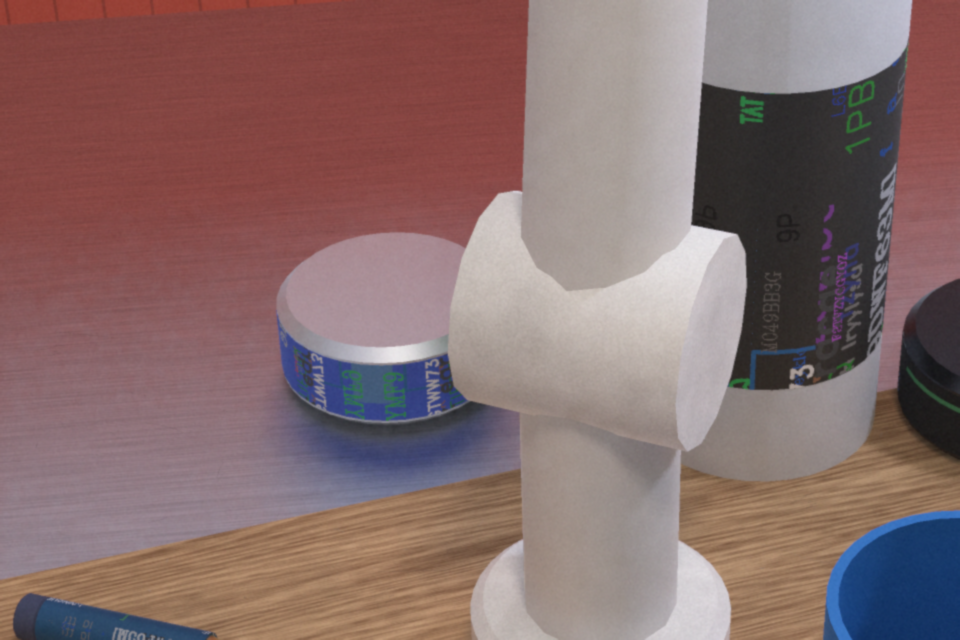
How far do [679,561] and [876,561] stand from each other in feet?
0.374

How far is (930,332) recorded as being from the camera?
0.776 m

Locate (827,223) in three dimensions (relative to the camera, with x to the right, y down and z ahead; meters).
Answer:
(0.113, -0.031, 0.708)

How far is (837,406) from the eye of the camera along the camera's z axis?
0.756 metres

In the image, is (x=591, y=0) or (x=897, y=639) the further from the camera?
(x=897, y=639)

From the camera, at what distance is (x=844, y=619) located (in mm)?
572

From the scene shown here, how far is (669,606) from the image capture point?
656mm

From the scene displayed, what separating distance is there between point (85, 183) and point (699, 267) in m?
0.443

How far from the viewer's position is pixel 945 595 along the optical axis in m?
0.590

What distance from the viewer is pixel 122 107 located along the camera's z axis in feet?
3.301

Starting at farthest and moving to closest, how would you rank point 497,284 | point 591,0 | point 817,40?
point 817,40, point 497,284, point 591,0

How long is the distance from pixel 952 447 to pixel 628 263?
237 millimetres

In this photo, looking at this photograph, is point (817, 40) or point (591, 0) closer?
point (591, 0)

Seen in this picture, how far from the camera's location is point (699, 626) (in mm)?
655

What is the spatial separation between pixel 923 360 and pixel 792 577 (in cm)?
9.8

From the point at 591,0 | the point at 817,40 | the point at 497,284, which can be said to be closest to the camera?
the point at 591,0

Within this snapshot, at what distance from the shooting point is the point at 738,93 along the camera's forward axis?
0.680 meters

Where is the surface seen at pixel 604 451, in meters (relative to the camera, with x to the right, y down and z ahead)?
(0.035, 0.037, 0.606)

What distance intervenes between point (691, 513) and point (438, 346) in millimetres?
110

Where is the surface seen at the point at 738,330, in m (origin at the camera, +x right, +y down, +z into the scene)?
(0.074, 0.003, 0.622)

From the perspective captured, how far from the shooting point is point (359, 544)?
0.745 m

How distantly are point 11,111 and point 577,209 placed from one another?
0.504 metres
